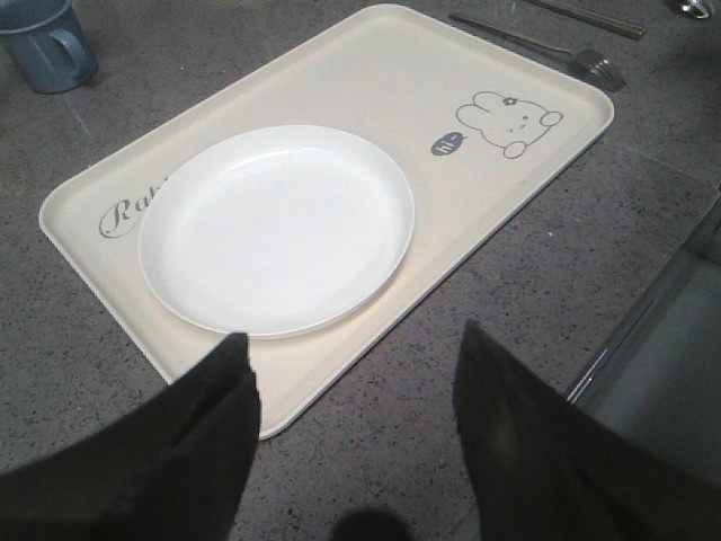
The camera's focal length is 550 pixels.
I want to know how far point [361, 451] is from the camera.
Approx. 28.9 cm
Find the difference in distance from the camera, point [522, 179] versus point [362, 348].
Approx. 7.9 cm
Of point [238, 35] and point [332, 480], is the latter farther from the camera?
No
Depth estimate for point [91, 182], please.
Approx. 42.9 cm
